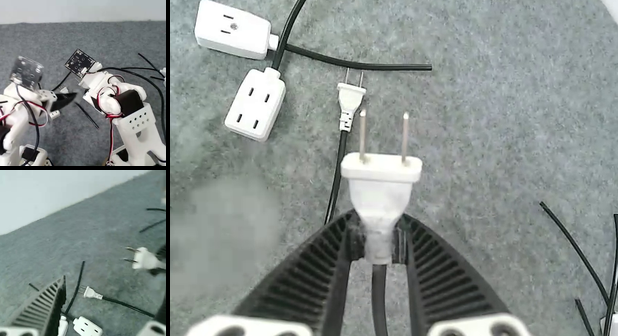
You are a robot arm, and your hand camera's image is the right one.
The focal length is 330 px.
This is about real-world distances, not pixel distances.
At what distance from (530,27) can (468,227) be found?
0.21 metres

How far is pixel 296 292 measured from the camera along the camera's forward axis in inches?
3.44

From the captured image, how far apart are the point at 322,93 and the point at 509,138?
0.18 m

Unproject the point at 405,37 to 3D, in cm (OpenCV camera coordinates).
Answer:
(1.1, -12.1, 30.6)

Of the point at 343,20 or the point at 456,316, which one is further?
the point at 343,20

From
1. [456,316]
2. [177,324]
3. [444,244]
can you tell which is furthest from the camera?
[177,324]

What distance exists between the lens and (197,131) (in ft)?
0.85

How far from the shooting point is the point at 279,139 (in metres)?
0.27

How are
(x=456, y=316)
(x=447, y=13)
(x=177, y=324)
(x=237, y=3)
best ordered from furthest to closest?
1. (x=447, y=13)
2. (x=237, y=3)
3. (x=177, y=324)
4. (x=456, y=316)

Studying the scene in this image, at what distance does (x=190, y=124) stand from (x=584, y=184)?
0.36 meters

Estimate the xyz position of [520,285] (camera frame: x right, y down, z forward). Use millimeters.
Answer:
(118, 109, 307)

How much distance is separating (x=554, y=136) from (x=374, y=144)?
18.4 centimetres

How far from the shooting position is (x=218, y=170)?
0.26 metres

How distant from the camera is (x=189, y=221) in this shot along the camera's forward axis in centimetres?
25.1

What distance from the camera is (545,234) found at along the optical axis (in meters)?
0.32

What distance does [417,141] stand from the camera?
0.978 feet

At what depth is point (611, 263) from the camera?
13.16 inches

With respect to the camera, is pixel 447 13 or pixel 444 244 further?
pixel 447 13

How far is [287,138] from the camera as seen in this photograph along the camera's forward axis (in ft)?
0.89

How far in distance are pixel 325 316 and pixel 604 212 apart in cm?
34.7

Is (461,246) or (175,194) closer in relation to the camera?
(175,194)

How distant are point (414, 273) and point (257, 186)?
0.655ft

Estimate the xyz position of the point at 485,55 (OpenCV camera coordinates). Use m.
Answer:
(0.091, -0.111, 0.324)
